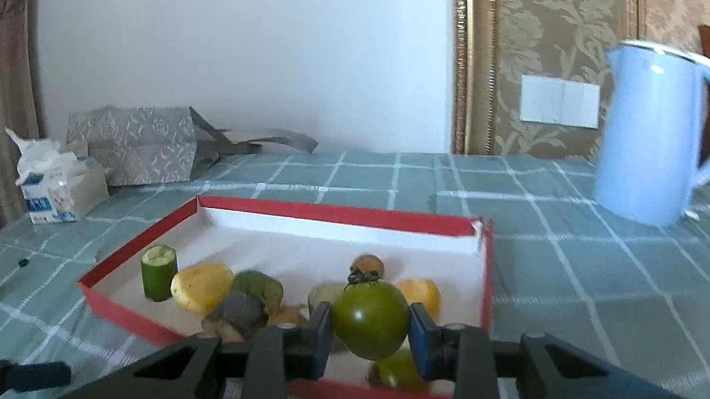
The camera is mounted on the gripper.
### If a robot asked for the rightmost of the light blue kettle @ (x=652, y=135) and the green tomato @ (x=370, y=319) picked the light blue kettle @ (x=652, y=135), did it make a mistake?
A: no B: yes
A

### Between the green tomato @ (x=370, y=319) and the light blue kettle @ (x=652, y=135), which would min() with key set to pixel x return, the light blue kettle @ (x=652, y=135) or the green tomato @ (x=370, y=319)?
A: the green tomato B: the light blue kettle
A

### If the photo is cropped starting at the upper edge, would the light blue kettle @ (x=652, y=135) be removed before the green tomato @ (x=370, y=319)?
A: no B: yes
B

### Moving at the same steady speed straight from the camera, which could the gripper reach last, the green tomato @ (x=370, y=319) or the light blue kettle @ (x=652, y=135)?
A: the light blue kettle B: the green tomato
A

